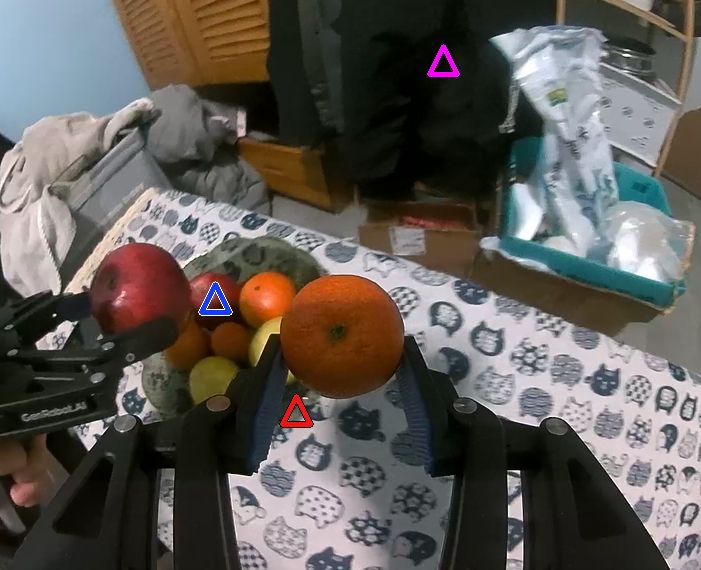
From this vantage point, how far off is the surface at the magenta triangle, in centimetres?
In camera coordinates, the surface at the magenta triangle has a depth of 41 cm.
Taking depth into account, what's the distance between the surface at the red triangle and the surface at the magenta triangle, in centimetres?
The direct distance between the surface at the red triangle and the surface at the magenta triangle works out to 54 cm.
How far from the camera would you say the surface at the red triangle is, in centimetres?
The estimated depth of the surface at the red triangle from the camera is 30 cm.
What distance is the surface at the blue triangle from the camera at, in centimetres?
The depth of the surface at the blue triangle is 33 cm.
